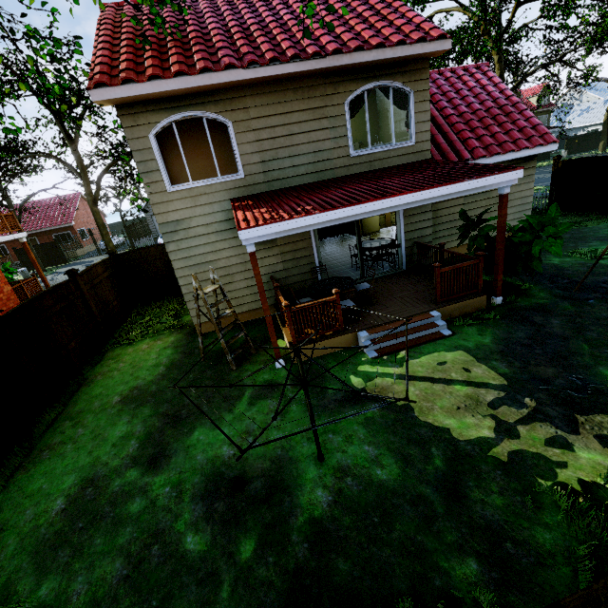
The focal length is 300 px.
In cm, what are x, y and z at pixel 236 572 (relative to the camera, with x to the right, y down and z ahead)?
(-75, 296, 336)

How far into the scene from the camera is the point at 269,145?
797 cm

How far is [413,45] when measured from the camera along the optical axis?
7.50m

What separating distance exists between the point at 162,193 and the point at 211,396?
5270mm

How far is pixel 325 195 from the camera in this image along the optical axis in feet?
22.3

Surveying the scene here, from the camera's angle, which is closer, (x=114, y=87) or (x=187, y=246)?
(x=114, y=87)

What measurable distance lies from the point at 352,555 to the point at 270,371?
12.8 feet

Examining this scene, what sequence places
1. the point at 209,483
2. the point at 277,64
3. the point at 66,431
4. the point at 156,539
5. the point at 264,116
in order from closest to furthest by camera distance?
the point at 156,539
the point at 209,483
the point at 66,431
the point at 277,64
the point at 264,116

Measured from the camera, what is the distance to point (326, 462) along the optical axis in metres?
4.42

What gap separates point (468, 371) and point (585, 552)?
291 cm

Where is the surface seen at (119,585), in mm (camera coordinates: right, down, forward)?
(-2095, 3194, 3447)

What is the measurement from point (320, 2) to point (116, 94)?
6548 mm

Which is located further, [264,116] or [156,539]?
[264,116]

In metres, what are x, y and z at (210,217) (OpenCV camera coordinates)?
(-2.54, -2.36, 8.24)

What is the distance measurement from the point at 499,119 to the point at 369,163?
6.02 m

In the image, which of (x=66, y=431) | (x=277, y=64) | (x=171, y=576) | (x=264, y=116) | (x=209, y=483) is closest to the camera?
(x=171, y=576)

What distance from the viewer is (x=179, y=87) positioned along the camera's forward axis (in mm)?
6750

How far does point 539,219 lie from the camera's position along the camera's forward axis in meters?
6.59

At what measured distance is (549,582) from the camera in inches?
111

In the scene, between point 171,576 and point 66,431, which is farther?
point 66,431

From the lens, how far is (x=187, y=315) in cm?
1097

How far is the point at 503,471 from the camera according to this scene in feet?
12.6

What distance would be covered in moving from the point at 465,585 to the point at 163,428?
16.5ft
